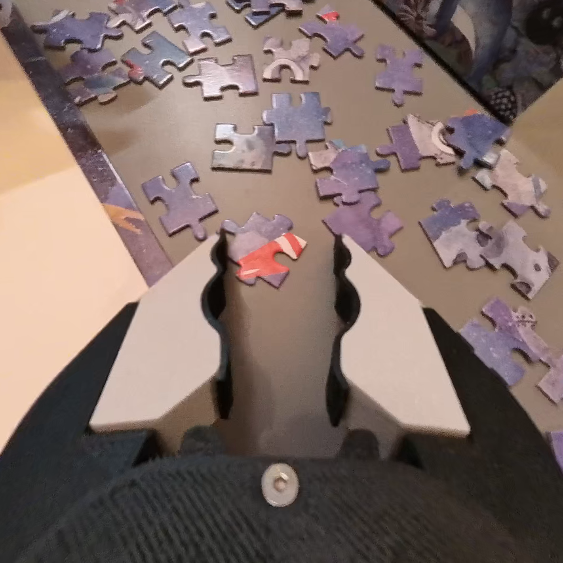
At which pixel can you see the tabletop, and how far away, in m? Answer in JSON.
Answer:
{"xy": [165, 126], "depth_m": 0.167}

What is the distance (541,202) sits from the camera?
0.166 meters

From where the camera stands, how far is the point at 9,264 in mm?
147

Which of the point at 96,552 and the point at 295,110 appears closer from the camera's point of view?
the point at 96,552

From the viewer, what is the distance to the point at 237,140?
0.165 m

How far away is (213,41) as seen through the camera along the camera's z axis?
0.179 m

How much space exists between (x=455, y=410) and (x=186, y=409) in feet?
0.180

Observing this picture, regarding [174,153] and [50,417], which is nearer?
[50,417]

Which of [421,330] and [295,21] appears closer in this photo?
[421,330]

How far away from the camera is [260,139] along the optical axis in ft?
0.546

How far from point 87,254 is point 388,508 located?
154mm

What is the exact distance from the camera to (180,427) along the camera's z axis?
0.221 feet

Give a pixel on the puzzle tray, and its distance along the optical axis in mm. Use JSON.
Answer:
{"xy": [38, 90], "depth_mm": 167}

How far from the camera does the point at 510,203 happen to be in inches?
6.45

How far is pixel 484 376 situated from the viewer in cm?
7.3

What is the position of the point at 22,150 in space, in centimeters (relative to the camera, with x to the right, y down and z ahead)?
(-13.1, -6.7, 15.9)

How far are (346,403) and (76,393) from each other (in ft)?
0.192

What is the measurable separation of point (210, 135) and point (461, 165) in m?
0.134

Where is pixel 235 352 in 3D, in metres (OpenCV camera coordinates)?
(-0.020, 0.031, 0.144)
